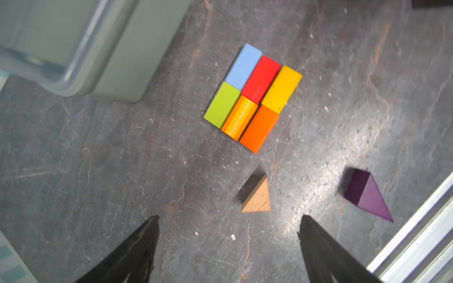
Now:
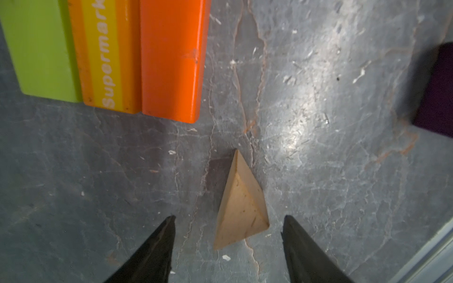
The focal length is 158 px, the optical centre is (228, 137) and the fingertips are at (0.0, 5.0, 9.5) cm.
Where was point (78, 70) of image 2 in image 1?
[225, 119]
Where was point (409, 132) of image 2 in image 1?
[343, 201]
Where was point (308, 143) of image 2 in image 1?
[297, 185]
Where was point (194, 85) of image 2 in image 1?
[262, 141]
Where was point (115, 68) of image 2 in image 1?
[239, 124]
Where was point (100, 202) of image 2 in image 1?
[189, 170]
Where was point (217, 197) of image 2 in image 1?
[246, 194]
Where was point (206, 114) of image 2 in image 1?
[259, 153]
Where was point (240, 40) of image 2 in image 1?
[282, 134]
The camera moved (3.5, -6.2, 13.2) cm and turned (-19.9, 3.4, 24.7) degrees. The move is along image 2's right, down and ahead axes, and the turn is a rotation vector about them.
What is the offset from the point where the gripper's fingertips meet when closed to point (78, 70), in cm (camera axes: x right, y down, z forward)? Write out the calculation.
Same point in image 1: (225, 119)
Lens distortion: small
Without the rotation = (225, 119) rotated by (19.9, -3.4, -24.7) degrees = (194, 66)
Disparity in x = 194 - 78 = 116 px
Pixels from centre = 194 - 228 = -34 px
Depth = (focal length × move right - pixels from centre × move ahead) / disparity = (158 × 3.5 - (-34) × 13.2) / 116 = (553 - (-448.8)) / 116 = 1001.8 / 116 = 8.6 cm
Right of the camera ≈ -8.2 cm
Down from the camera ≈ -3.4 cm
From the fingertips = (right, down, depth) - fingertips = (-8.2, -3.4, 8.6) - (0.0, 5.0, 9.5) = (-8.2, -8.4, -0.9) cm
Between the fingers? no
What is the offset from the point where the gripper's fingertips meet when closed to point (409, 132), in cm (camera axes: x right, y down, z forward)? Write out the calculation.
Same point in image 1: (343, 201)
Lens distortion: small
Without the rotation = (343, 201) rotated by (19.9, -3.4, -24.7) degrees = (331, 96)
Disparity in x = 331 - 409 = -78 px
Pixels from centre = 331 - 228 = 103 px
Depth = (focal length × move right - pixels from centre × move ahead) / disparity = (158 × 3.5 - 103 × 13.2) / (-78) = (553 - 1359.6) / (-78) = -806.6 / (-78) = 10.3 cm
Right of the camera ≈ 11.9 cm
Down from the camera ≈ -0.2 cm
From the fingertips = (right, down, depth) - fingertips = (11.9, -0.2, 10.3) - (0.0, 5.0, 9.5) = (11.9, -5.2, 0.8) cm
Between the fingers? no
